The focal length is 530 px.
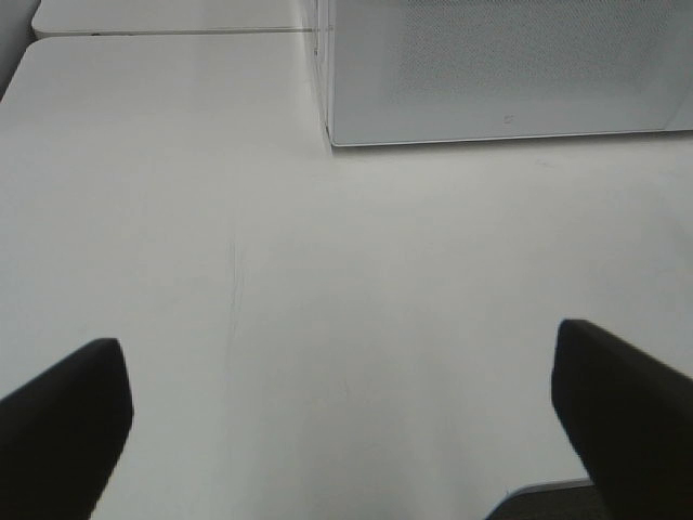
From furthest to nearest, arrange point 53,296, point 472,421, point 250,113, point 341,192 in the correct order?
point 250,113, point 341,192, point 53,296, point 472,421

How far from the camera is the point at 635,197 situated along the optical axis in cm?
50.4

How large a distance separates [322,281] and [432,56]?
0.698 feet

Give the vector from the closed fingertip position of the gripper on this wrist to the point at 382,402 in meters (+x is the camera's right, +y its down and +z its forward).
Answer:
(0.026, 0.082, 0.245)

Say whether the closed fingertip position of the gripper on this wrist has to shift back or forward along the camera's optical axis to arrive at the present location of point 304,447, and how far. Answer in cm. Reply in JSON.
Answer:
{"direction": "forward", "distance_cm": 22.3}

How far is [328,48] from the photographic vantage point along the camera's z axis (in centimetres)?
45.5

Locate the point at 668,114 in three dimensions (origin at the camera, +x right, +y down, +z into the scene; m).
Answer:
(0.322, -0.121, 0.535)

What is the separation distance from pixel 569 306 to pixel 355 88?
252 millimetres

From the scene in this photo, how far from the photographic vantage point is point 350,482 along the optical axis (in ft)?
1.09

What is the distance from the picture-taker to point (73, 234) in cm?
45.2

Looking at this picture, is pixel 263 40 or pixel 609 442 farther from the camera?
pixel 263 40

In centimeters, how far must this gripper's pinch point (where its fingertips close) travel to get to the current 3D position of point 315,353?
27.3

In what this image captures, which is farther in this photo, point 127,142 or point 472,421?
point 127,142

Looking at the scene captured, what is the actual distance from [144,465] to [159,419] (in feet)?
0.09

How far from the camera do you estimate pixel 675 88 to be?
51.2 centimetres

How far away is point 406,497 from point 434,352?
0.10 metres

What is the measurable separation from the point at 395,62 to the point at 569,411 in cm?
38.8

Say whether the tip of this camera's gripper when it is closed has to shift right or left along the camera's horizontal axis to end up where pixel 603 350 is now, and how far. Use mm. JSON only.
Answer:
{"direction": "right", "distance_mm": 49}

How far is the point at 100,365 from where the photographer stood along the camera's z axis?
0.11 m

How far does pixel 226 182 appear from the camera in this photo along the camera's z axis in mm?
500

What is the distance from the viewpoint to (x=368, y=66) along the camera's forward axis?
0.45 m

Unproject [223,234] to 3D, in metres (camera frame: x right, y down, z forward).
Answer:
(-0.104, -0.002, 0.458)

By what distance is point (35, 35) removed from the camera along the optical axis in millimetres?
665

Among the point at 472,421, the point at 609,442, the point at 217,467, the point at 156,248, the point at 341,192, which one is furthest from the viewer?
the point at 341,192

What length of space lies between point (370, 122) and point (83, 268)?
0.28m

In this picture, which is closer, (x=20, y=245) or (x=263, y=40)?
(x=20, y=245)

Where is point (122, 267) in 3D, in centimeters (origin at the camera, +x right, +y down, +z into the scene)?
(-17.8, 2.5, 43.2)
